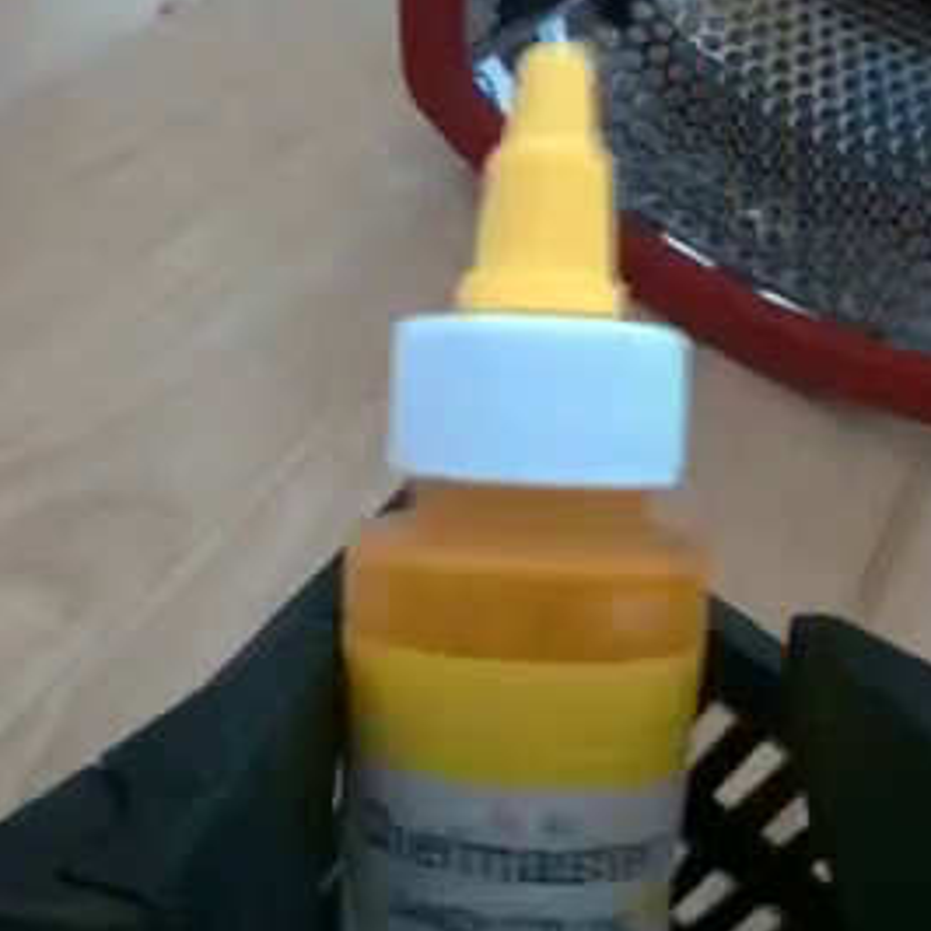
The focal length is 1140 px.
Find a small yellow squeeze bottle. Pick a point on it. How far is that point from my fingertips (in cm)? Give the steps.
Where the fingertips would meet: pixel (558, 656), depth ≈ 11.0 cm
Small yellow squeeze bottle: pixel (509, 659), depth ≈ 8.9 cm
Forward = object depth − fingertip depth = 8.9 − 11.0 = -2.1 cm
Right of the fingertips ≈ -0.6 cm
Down from the fingertips ≈ -0.3 cm
Distance = √(forward² + right² + down²) = √((-2.1)² + (-0.6)² + (-0.3)²) = 2.2 cm
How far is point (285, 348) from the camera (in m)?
0.201
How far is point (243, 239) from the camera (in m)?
0.213
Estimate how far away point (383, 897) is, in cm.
9.6
